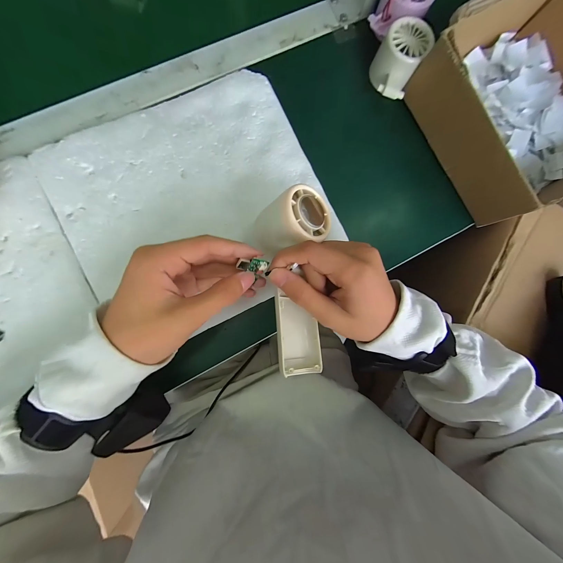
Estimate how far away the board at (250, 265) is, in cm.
20.6
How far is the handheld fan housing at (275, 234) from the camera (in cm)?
21.7
